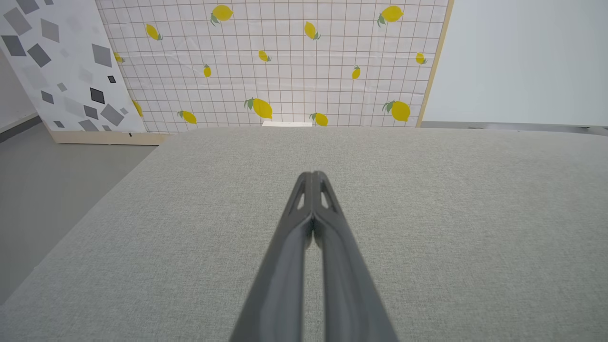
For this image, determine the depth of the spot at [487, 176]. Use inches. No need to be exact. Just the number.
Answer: 13
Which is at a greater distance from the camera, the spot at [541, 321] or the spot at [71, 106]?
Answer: spot at [71, 106]
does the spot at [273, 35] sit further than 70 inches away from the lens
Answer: no
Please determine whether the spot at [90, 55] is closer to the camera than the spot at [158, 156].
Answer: no
